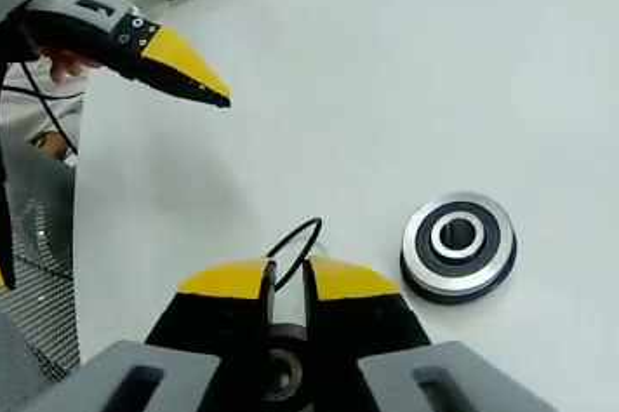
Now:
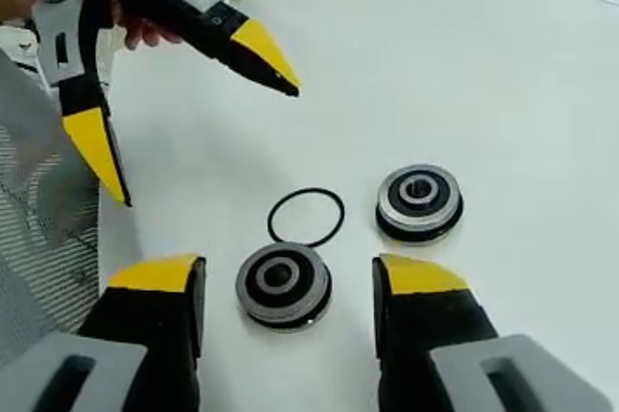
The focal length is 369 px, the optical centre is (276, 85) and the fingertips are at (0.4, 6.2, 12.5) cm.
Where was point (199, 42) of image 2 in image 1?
[115, 64]
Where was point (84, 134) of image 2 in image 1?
out of view
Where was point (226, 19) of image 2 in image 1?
[134, 35]
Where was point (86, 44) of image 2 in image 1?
out of view
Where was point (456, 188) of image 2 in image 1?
[508, 226]
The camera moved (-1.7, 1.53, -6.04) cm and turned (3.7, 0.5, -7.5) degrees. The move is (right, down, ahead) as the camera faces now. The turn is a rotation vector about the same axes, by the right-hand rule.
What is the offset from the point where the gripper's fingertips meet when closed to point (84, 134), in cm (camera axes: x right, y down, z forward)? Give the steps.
Match in image 1: out of view, so can't triangulate
Depth by eye ≈ 15.0 cm
Right of the camera ≈ -8.7 cm
Down from the camera ≈ 2.2 cm
Offset = (right, down, depth) - fingertips = (-8.7, 2.2, 15.0) - (0.4, 6.2, 12.5) = (-9.1, -4.0, 2.5) cm
Between the fingers? no
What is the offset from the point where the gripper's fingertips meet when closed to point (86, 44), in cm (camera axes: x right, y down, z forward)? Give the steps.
Match in image 1: out of view, so can't triangulate
Depth by eye ≈ 18.3 cm
Right of the camera ≈ -10.5 cm
Down from the camera ≈ -2.3 cm
Offset = (right, down, depth) - fingertips = (-10.5, -2.3, 18.3) - (0.4, 6.2, 12.5) = (-10.9, -8.5, 5.8) cm
Between the fingers? no
